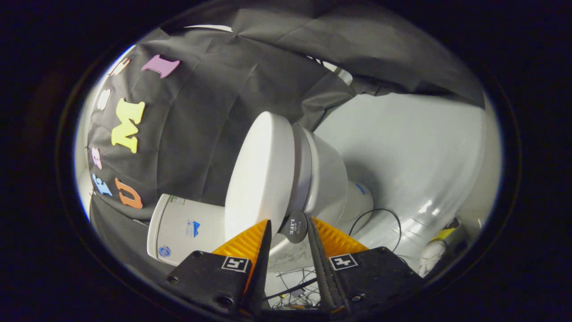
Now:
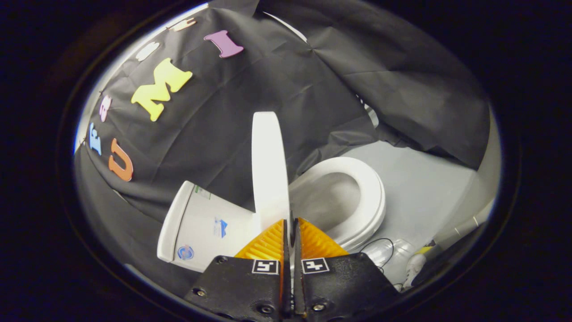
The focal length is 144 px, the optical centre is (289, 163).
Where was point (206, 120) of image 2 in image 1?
[175, 134]
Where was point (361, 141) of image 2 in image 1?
[337, 100]
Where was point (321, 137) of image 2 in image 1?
[293, 111]
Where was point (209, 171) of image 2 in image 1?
[197, 177]
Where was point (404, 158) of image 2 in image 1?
[390, 108]
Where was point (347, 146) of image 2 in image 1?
[324, 110]
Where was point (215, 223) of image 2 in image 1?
[188, 225]
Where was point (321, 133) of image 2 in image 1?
[292, 107]
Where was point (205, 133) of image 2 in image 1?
[179, 145]
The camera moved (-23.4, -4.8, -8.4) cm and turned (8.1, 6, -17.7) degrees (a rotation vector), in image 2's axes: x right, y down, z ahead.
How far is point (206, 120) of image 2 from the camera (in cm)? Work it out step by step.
Match in image 1: (175, 134)
Lens distortion: too large to triangulate
Depth ~ 76.4 cm
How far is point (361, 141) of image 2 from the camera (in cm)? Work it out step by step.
Match in image 1: (337, 100)
Lens distortion: too large to triangulate
Depth ~ 107.1 cm
